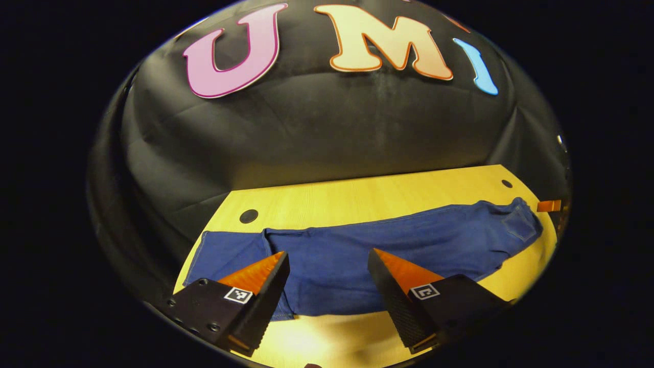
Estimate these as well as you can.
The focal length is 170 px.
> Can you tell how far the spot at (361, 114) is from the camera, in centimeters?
It's roughly 28.8 cm from the lens.
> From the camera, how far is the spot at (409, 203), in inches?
It's 13.1 in away.
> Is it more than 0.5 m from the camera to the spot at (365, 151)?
Nope
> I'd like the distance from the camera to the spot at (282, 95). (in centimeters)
It's roughly 25.7 cm from the lens.
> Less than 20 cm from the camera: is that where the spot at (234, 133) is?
Nope
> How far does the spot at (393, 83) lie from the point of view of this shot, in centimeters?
Somewhere near 22.7 cm.
